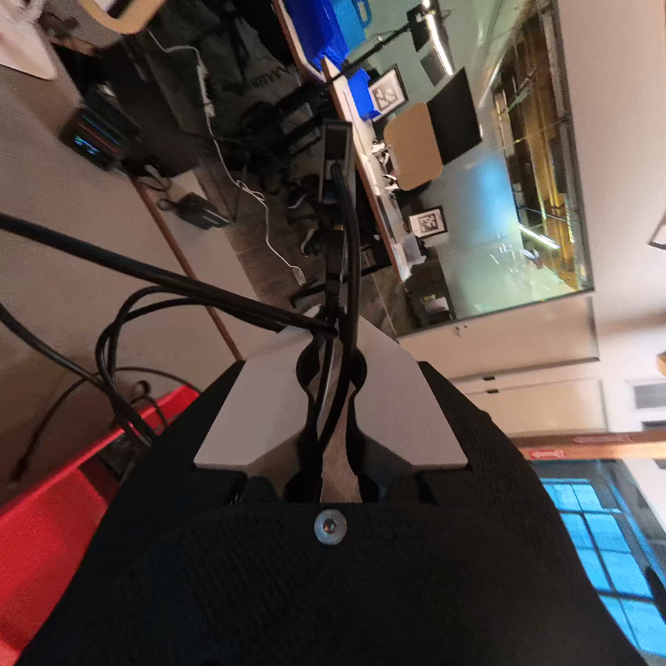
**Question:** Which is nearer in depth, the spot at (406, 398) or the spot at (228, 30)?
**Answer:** the spot at (406, 398)

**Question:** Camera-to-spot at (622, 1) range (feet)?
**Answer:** 7.5 feet

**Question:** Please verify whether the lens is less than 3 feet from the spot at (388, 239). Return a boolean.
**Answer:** false

